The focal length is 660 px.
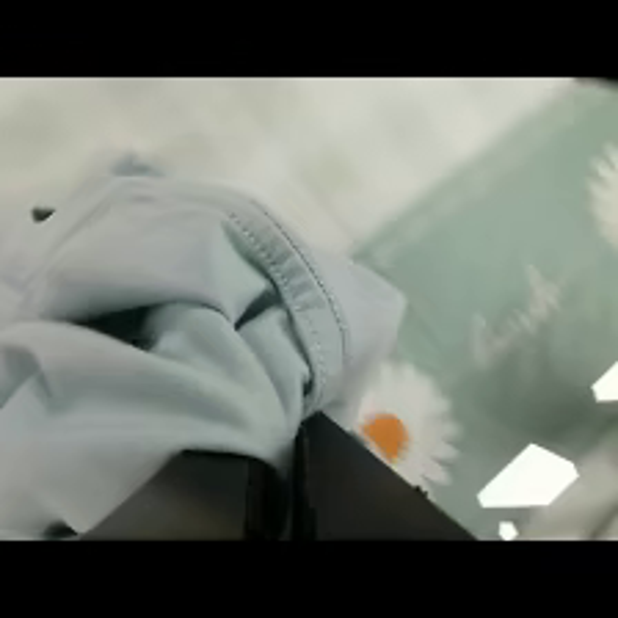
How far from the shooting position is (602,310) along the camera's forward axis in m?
0.559

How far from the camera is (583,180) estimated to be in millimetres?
569

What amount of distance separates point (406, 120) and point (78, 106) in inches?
9.97

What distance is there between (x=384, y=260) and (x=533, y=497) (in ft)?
0.730

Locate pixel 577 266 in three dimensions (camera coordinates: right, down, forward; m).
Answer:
(0.244, -0.045, 0.557)

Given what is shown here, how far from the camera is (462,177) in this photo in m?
0.540

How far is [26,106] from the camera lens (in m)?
0.465

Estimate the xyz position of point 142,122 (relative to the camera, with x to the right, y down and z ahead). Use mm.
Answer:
(-106, -144, 483)

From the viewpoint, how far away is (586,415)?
54.4 cm

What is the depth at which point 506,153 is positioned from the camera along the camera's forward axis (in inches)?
21.78

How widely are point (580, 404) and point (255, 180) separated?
32.0 centimetres

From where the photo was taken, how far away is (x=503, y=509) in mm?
517

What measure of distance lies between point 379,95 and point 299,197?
0.112m

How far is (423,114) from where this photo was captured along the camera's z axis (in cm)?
53.9

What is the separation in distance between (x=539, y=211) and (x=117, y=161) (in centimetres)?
34.3

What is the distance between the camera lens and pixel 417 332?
1.689 ft

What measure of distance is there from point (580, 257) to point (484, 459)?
0.628 feet

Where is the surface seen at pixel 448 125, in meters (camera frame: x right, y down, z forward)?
(0.131, -0.159, 0.543)
